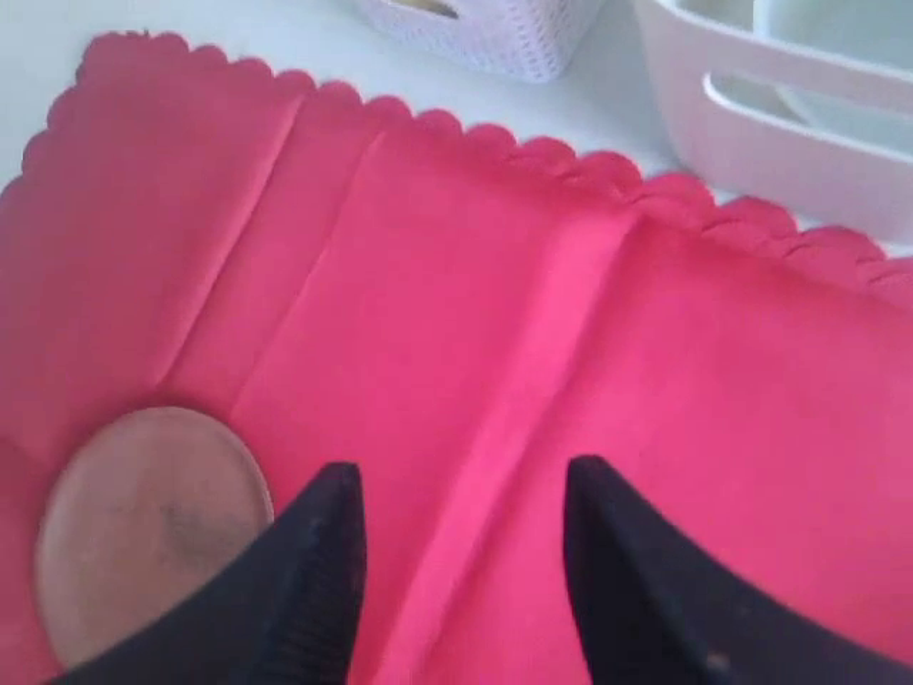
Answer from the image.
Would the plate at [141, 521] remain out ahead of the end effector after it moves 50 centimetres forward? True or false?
False.

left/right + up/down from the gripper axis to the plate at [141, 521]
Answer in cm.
Left: 16.7 centimetres, then down: 16.3 centimetres.

